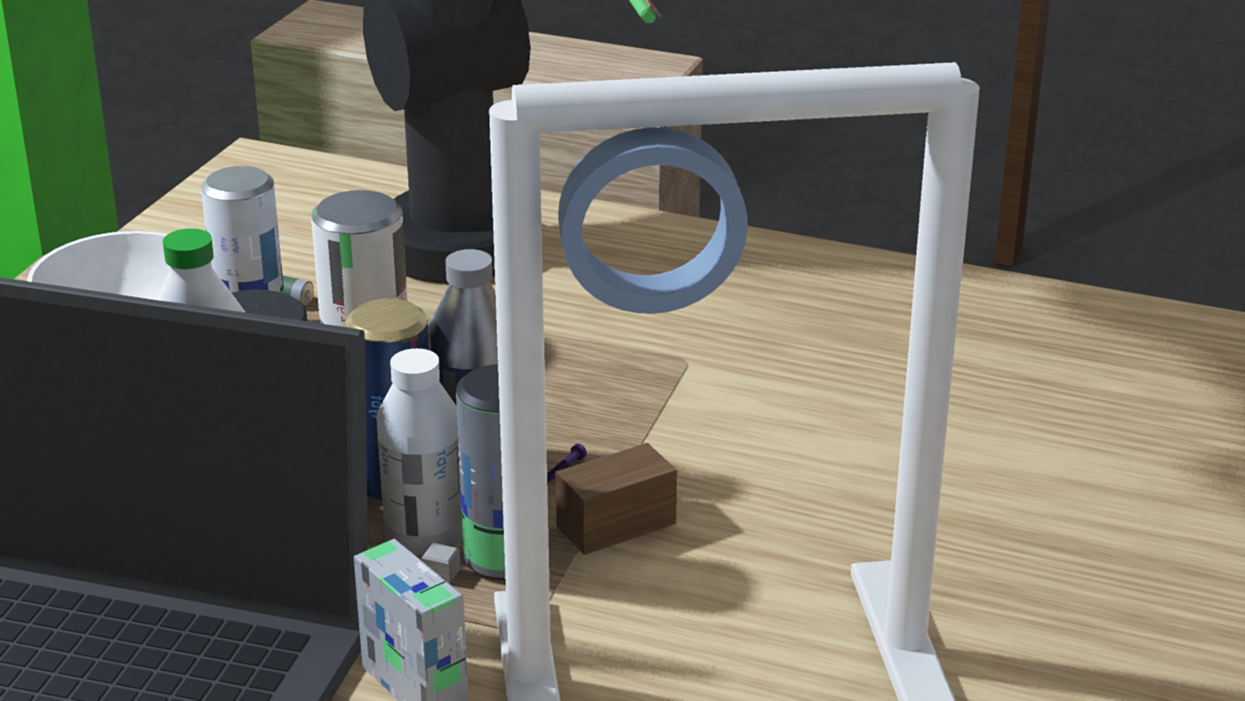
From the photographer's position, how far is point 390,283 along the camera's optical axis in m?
1.511

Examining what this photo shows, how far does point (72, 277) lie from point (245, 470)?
0.431 metres

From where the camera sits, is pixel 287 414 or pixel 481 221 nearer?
pixel 287 414

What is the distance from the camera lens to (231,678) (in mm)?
1216

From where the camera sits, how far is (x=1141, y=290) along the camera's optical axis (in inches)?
141.56

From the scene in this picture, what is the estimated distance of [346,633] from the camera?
125.4 centimetres

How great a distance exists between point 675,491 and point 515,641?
201mm

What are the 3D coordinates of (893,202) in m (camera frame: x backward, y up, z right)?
(-3.892, 0.279, 0.511)

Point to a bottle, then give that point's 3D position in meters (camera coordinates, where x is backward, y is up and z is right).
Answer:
(419, 455), at (-1.303, -0.067, -0.128)

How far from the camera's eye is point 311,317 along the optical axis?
1.612m

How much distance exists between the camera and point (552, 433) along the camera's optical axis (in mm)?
1468

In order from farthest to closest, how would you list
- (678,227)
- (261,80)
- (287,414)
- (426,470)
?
(261,80), (678,227), (426,470), (287,414)

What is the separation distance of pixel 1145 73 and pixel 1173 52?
143 mm

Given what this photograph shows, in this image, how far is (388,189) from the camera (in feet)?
5.936

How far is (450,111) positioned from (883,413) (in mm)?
414

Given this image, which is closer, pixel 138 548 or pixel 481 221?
pixel 138 548

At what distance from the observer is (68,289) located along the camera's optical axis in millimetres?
1224

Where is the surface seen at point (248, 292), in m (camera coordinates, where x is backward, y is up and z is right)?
(-1.409, 0.040, -0.255)
